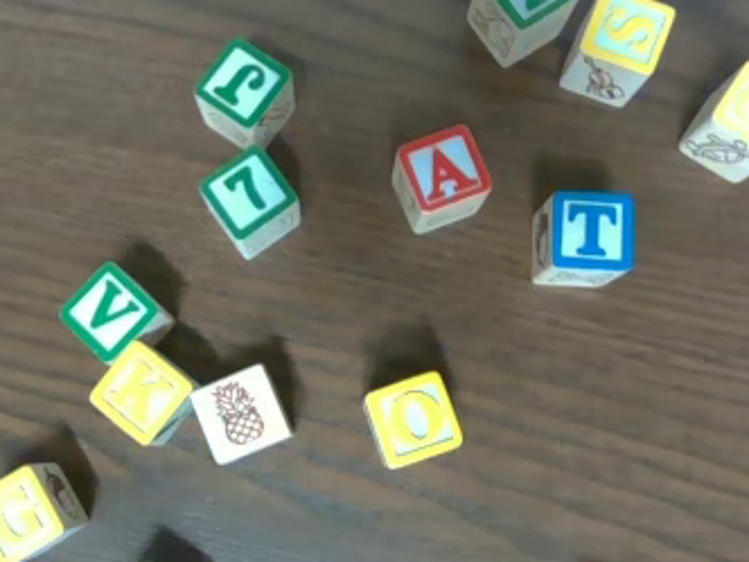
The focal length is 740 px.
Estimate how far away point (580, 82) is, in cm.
30.7
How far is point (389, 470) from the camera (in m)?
0.302
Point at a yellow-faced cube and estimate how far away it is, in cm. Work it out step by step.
Position in the image: (409, 409)
Edges: (373, 433), (452, 407)
Apparent size = √((452 - 373)² + (433 - 407)²) = 83 px
Actual size ≈ 3.1 cm
Depth = focal length × actual size / apparent size = 740 × 3.1 / 83 = 27.6 cm
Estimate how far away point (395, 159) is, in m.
0.295
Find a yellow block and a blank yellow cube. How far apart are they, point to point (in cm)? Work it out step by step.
Yellow block: at (628, 19), depth ≈ 28.6 cm
Blank yellow cube: at (28, 513), depth ≈ 28.0 cm
Gap in the image plane ≈ 30.3 cm
Depth gap = 28.6 - 28.0 = 0.6 cm
Total distance = √(gap in the image plane² + depth gap²) = √(30.3² + 0.6²) = 30.3 cm
